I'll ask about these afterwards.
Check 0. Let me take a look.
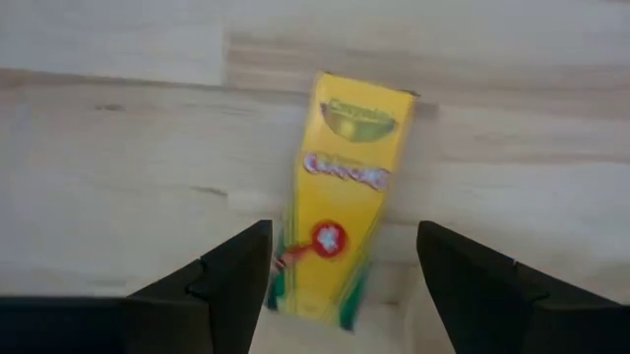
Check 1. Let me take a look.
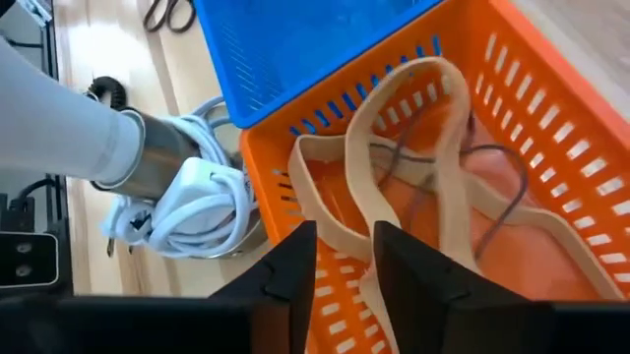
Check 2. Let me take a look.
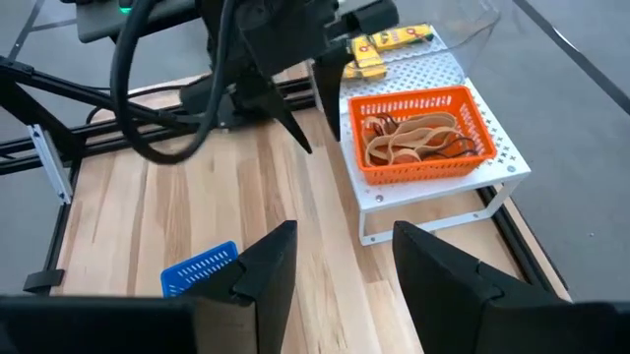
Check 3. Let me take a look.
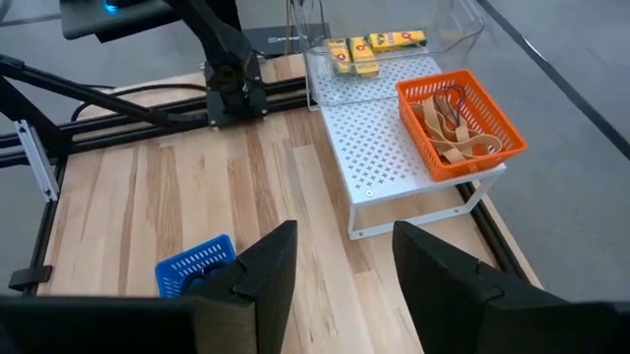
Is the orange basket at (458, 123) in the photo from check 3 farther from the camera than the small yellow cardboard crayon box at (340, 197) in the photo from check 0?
yes
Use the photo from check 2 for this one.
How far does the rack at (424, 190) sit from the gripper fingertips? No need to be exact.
315 millimetres
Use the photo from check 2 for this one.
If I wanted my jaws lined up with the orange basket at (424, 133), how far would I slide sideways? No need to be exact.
right by 128 millimetres
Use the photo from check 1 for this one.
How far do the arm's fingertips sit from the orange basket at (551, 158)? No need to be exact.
81 millimetres
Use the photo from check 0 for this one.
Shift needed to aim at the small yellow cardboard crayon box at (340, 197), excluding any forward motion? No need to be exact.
left by 2 millimetres / up by 7 millimetres
